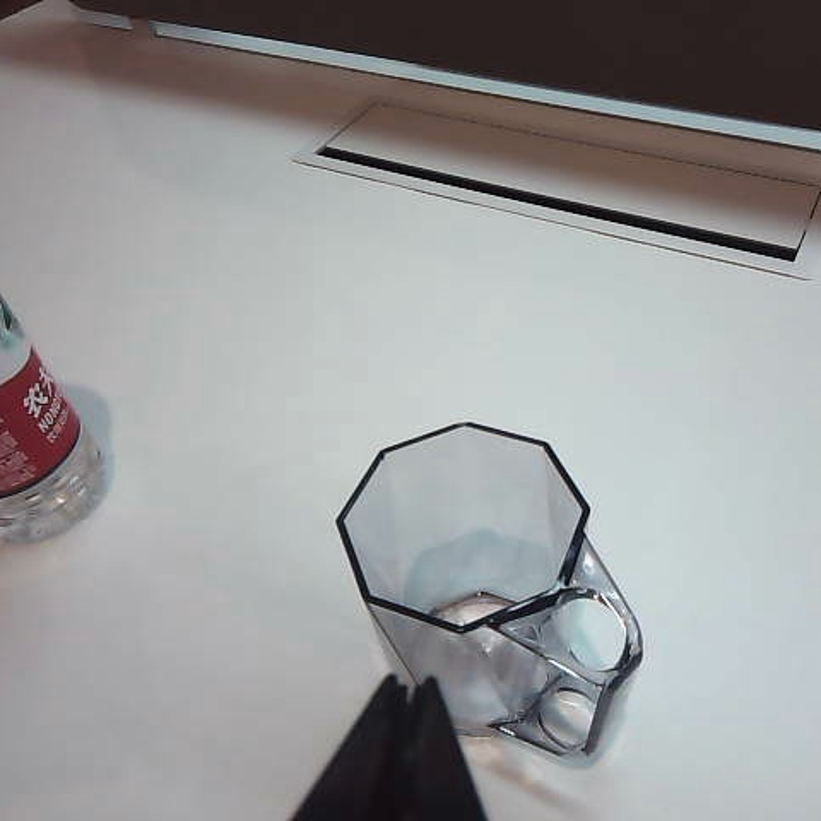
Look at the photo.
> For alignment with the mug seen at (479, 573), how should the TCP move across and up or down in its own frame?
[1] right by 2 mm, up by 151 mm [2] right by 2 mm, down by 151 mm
2
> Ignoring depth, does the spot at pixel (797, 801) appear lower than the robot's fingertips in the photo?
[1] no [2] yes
2
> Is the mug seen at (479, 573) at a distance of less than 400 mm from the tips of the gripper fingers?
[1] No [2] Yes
2
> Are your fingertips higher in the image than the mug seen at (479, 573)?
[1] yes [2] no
2
